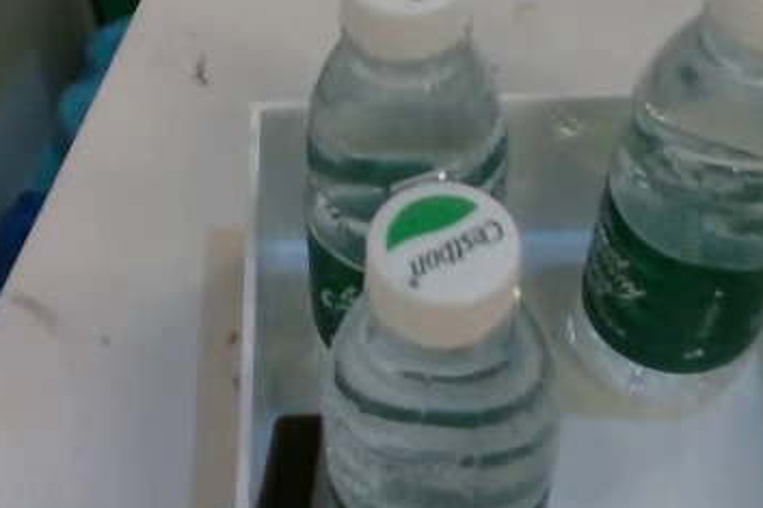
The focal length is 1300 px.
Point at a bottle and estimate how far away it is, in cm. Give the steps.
Location: (439, 407)
Opposite edges: (330, 383), (556, 420)
Size in pixels = sqrt((556 - 330)^2 + (420 - 383)^2) = 229 px
Real size ≈ 5.6 cm
Depth = focal length * real size / size in pixels = 1300 * 5.6 / 229 = 31.8 cm
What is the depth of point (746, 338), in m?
0.41
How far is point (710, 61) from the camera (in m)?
0.34
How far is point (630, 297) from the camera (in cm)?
40.2
